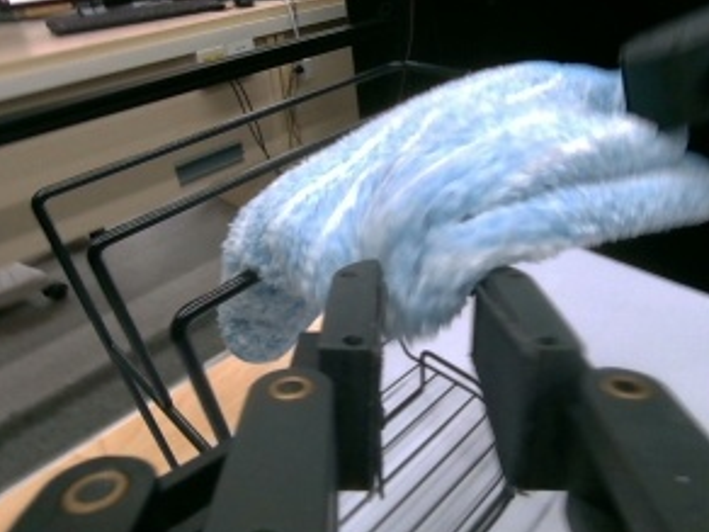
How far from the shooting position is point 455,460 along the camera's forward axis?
1.256 ft

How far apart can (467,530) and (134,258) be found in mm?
1716

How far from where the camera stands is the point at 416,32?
1.373m

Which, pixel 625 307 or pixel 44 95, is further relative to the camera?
pixel 44 95

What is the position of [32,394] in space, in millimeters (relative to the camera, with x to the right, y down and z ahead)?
(-807, 324, 1340)

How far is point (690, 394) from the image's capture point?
41.1 centimetres

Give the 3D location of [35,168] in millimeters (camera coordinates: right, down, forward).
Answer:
(-722, -220, 1217)

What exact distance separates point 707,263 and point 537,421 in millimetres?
1319

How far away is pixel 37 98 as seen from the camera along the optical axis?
112.9 cm

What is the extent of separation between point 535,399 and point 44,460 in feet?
4.487

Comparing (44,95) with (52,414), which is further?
(52,414)

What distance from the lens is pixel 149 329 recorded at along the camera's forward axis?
1517 mm

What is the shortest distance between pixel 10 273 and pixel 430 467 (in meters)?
1.643

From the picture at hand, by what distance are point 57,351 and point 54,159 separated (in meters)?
0.551

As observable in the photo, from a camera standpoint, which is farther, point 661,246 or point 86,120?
point 661,246

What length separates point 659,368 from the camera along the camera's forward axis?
1.434ft

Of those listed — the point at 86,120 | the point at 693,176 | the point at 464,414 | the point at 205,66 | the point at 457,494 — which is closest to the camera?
the point at 693,176

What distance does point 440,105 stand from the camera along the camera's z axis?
14.0 cm

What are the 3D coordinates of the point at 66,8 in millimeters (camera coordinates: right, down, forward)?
(-776, -696, 1454)

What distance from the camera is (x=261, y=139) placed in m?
1.567

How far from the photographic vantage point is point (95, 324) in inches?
8.76

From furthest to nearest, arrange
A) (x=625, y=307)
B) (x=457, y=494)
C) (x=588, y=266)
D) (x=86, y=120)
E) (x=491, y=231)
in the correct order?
(x=86, y=120) > (x=588, y=266) > (x=625, y=307) > (x=457, y=494) > (x=491, y=231)

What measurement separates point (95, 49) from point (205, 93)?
286 mm
